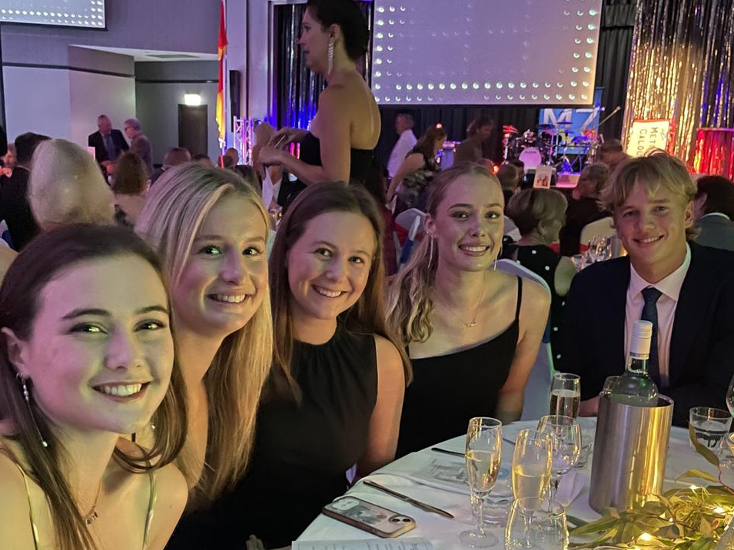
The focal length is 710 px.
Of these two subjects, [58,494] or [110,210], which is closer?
[58,494]

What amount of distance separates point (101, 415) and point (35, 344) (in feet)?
0.51

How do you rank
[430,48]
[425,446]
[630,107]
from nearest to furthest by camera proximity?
[425,446]
[430,48]
[630,107]

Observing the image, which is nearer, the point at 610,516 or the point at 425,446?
the point at 610,516

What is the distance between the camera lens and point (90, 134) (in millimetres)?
12164

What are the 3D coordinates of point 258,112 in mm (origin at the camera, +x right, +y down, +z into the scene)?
(-1873, -2807, 12164)

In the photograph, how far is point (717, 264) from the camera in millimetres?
2352

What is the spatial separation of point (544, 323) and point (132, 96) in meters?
13.0

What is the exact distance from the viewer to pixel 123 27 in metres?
12.1

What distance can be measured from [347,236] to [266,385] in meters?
0.45

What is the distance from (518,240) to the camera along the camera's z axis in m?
4.93

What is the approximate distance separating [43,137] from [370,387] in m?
4.20

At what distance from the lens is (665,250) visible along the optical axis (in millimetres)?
2325

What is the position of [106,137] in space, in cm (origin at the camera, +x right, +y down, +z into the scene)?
(-412, -217, 1111)

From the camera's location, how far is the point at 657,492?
141 centimetres

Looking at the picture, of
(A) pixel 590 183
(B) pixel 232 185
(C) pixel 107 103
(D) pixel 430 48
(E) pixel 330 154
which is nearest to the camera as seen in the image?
(B) pixel 232 185

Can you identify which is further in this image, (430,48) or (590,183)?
(430,48)

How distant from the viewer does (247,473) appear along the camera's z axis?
1.82 metres

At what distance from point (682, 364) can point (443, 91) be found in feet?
16.8

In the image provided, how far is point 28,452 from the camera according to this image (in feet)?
3.67

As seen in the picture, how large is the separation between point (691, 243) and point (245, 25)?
1079cm

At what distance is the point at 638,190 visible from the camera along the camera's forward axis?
238 centimetres

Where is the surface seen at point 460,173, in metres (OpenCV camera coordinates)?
(0.31, -0.34, 2.37)
